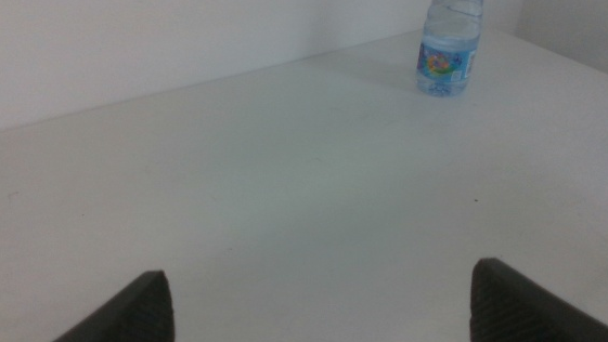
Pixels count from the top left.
Work out how far the surface at (144, 127) is from the camera's viewpoint. Use millimeters. Roughly is fine.
Answer:
Roughly 558 mm.
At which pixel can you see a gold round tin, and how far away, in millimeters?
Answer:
Not in the image.
Estimate, in the real 3D scene, the distance from the surface at (364, 169) to the surface at (182, 201). Use millimeters. Roughly is fine.
Answer:
Roughly 179 mm.
How far would I have to move to get from the surface at (57, 105) to the bottle at (448, 45) in a straight line, in millimeters? Roughly is fine.
Answer:
Roughly 451 mm.
